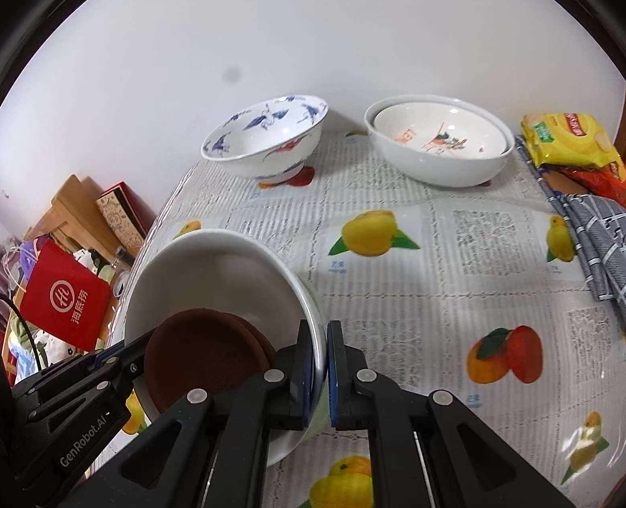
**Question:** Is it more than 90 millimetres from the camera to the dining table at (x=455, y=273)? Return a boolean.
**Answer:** true

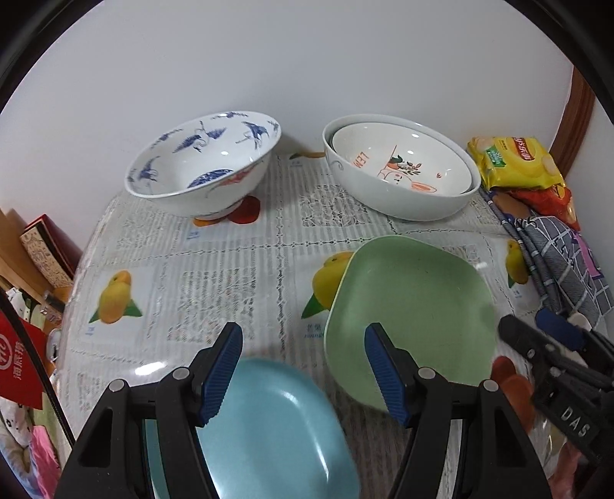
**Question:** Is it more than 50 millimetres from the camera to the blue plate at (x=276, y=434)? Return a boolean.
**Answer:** true

